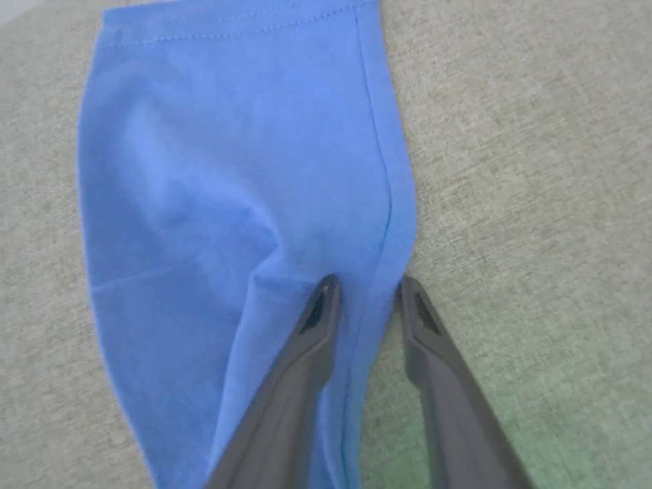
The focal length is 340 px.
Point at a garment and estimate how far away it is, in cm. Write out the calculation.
Location: (246, 187)
Edge pixels: (85, 246), (412, 242)
Size in the image = sqrt((412 - 85)**2 + (246 - 242)**2) = 327 px
Actual size ~ 11.1 cm
Distance = focal length * actual size / size in the image = 340 * 11.1 / 327 = 11.5 cm
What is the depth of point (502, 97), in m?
0.13
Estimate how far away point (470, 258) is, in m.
0.11
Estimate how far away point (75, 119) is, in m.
0.14
